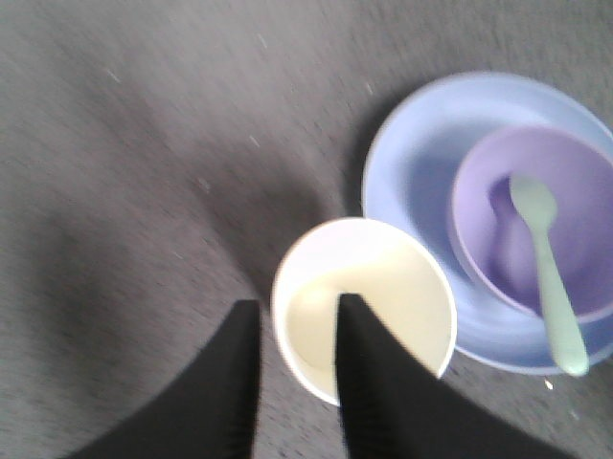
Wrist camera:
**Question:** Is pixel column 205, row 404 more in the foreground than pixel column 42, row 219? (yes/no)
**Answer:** yes

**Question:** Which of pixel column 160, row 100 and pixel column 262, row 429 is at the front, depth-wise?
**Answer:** pixel column 262, row 429

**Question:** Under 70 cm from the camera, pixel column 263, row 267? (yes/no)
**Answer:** yes

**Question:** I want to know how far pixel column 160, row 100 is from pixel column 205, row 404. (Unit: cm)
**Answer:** 32.1 cm

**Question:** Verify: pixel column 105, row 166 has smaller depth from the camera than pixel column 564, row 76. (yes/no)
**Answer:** yes

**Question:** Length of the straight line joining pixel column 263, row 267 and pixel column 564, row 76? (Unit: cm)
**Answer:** 29.8 cm

